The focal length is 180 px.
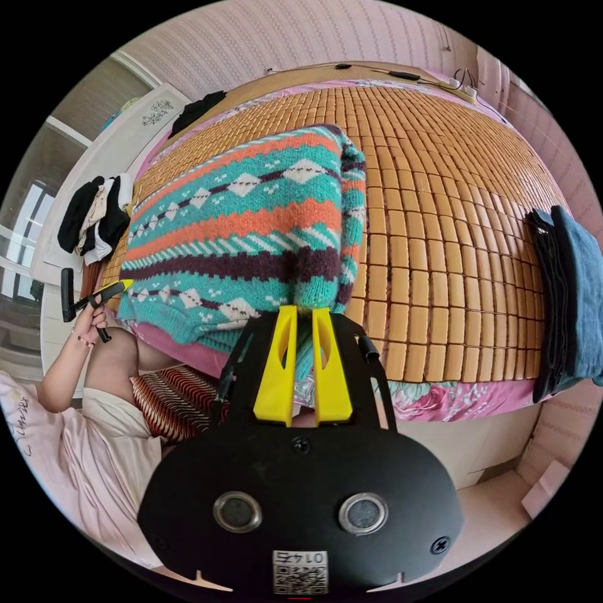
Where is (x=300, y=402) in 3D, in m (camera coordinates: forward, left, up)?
(0.214, 0.003, -0.124)

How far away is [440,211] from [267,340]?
0.257 metres

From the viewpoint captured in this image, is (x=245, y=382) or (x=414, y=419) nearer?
(x=245, y=382)

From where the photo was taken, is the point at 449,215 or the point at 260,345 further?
the point at 449,215

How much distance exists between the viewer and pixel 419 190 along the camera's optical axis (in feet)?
0.590

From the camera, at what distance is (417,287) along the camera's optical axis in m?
0.169

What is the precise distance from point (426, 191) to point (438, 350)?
21.2 centimetres

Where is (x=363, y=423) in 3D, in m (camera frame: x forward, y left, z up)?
(0.054, -0.022, -0.042)

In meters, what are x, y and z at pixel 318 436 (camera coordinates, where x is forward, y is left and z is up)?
(0.046, -0.005, -0.040)

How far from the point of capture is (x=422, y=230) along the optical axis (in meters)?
0.173

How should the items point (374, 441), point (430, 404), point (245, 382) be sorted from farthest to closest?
point (430, 404)
point (245, 382)
point (374, 441)

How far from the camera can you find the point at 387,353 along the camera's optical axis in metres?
0.169

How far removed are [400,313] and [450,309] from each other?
0.062m

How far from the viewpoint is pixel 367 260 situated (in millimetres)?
190

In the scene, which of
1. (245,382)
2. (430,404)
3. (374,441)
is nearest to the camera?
(374,441)

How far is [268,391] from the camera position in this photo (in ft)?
0.218

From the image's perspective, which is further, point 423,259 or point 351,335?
point 423,259

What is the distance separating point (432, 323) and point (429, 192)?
183mm

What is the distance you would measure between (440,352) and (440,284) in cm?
7.5

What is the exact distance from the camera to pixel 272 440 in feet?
0.149

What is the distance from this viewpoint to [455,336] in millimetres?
149

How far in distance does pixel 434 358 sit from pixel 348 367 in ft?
0.476

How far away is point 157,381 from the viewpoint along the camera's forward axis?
0.361 meters
